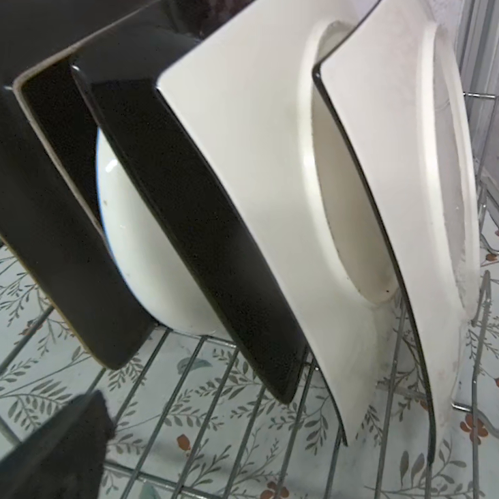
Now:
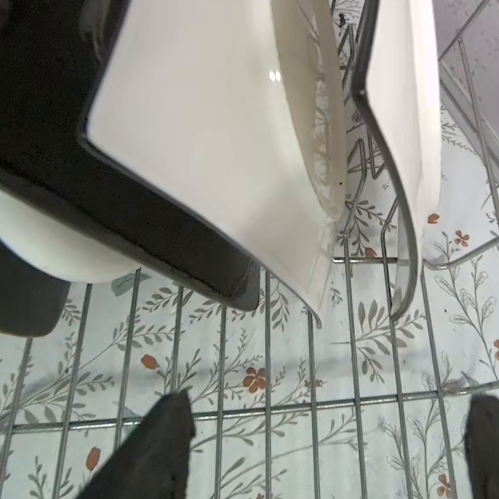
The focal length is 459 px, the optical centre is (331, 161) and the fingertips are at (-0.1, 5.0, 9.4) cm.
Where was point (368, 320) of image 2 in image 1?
[411, 474]
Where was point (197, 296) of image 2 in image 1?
[246, 392]
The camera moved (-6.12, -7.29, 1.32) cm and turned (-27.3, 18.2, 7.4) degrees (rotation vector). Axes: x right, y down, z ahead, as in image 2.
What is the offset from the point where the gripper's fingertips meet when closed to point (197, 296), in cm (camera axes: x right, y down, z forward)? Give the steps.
Match in image 1: (246, 392)
Lens distortion: small
Corrected for the turn = (246, 392) rotated by (27.3, -18.2, -7.4) degrees = (117, 183)
Disparity in y = 183 − 296 = -113 px
Pixels from centre = 183 − 161 = 22 px
Depth = (focal length × move down − pixels from centre × move ahead) ÷ disparity = (459 × (-7.29) − 22 × 1.32) ÷ (-113) = (-3346.11 − 29.04) ÷ (-113) = -3375.15 ÷ (-113) = 29.9 cm
Right of the camera ≈ -8.7 cm
Down from the camera ≈ 8.3 cm
Offset = (right, down, depth) − fingertips = (-8.7, 8.3, 29.9) − (-0.1, 5.0, 9.4) = (-8.6, 3.3, 20.5) cm
Between the fingers? no
